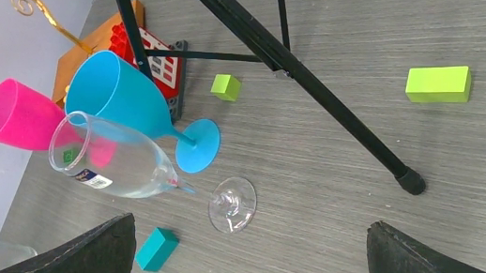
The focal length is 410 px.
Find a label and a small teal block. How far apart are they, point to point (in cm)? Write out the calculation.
Label: pixel (85, 176), depth ≈ 30.6 cm
Small teal block: pixel (155, 251), depth ≈ 48.9 cm
Gap across the image ≈ 8.9 cm
Depth gap = 48.9 - 30.6 = 18.3 cm
Straight-line distance = sqrt(gap across the image^2 + depth gap^2) = sqrt(8.9^2 + 18.3^2) = 20.3 cm
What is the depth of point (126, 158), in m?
0.319
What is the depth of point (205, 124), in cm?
53.6
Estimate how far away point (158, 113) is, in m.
0.437
